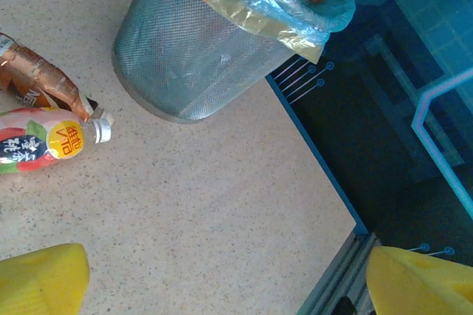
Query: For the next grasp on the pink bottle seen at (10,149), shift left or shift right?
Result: left
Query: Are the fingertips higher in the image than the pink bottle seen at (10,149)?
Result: no
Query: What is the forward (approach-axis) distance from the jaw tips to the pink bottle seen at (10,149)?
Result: 21.1 cm
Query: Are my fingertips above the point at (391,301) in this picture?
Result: yes
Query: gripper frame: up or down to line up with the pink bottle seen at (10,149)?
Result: down
